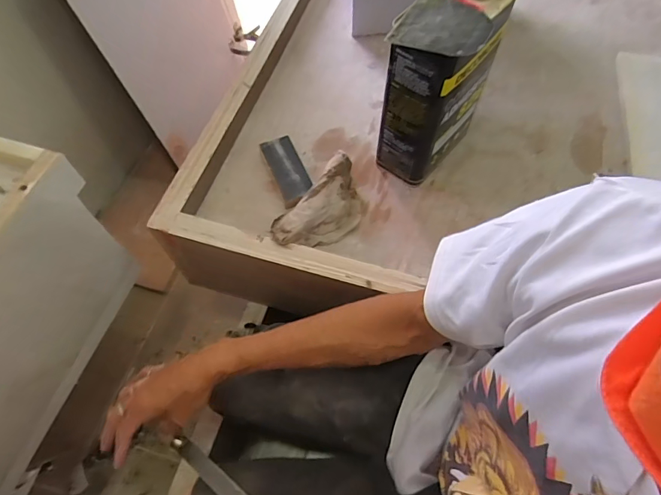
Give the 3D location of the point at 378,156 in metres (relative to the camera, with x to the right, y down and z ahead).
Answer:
(0.077, -0.147, 0.683)

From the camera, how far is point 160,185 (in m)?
1.087

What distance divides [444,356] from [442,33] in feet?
1.299

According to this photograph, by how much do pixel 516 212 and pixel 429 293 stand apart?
115 millimetres

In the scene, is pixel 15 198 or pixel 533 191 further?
pixel 533 191

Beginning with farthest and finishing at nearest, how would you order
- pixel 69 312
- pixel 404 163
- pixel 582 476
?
pixel 404 163, pixel 69 312, pixel 582 476

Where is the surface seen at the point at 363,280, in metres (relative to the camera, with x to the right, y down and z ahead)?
(0.044, 0.043, 0.550)

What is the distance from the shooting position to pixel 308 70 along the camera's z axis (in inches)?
30.93

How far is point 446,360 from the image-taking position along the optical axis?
0.561 meters

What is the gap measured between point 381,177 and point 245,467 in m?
0.475

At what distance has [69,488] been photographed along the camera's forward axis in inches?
30.89

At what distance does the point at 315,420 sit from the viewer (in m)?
0.539

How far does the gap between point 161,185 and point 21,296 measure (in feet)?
2.040

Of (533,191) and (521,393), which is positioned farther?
(533,191)

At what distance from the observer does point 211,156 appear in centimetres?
65.3

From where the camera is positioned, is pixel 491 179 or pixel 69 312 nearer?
pixel 69 312

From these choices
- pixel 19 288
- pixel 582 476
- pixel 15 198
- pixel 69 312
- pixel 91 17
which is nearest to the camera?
pixel 582 476

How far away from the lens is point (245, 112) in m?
0.716

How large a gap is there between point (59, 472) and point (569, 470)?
2.840 ft

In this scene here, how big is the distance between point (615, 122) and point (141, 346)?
1008 millimetres

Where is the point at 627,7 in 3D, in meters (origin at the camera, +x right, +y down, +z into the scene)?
(0.683, -0.553, 0.961)

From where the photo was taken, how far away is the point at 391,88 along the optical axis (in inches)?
21.49

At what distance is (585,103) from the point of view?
766mm
